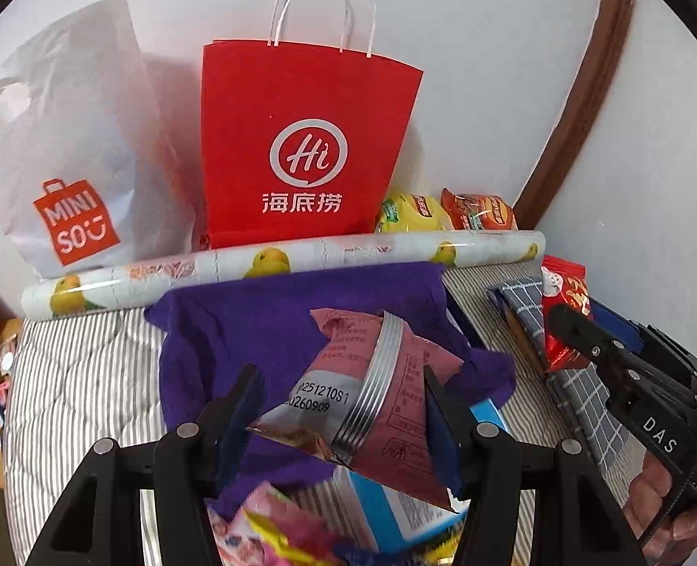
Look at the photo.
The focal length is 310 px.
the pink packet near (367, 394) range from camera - 95 millimetres.
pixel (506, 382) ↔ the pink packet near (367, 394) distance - 276 millimetres.
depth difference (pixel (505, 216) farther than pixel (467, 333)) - 209 millimetres.
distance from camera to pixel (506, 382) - 297 millimetres.
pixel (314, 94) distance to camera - 254 millimetres.
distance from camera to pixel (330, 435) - 88 millimetres.
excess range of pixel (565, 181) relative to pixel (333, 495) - 342 millimetres.
